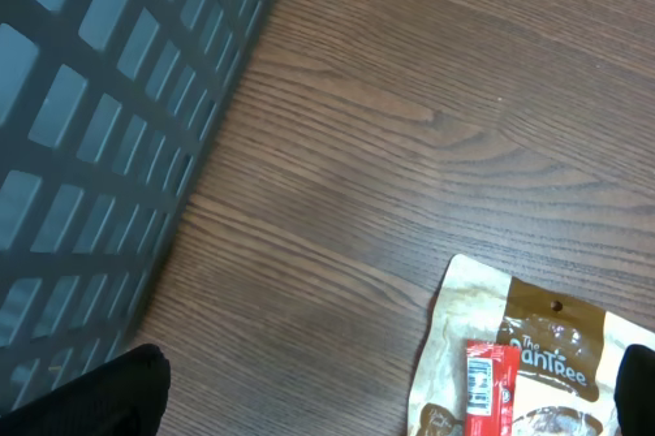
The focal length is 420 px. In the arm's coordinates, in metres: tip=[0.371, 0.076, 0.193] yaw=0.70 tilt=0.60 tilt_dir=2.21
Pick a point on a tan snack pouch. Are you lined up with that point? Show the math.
Tan snack pouch: at (573, 337)
Going straight down, the gripper lands at: (371, 311)
Error right in the image ≈ 0.133 m
Error up in the image ≈ -0.016 m
Image right, in the arm's axes = (cos(yaw), sin(yaw)) = (cos(0.70), sin(0.70)) = (0.765, 0.644)
Image up, in the arm's axes = (-sin(yaw), cos(yaw)) = (-0.644, 0.765)
Move = error right * image right + error up * image up = 0.133 * (0.765, 0.644) + (-0.016) * (-0.644, 0.765) = (0.112, 0.073) m
New position = tip + move = (0.371, 0.076) + (0.112, 0.073) = (0.483, 0.149) m
Distance to move = sqrt(0.112^2 + 0.073^2) = 0.134 m
Lined up (within 0.02 m)? 0.134 >= 0.02, so no
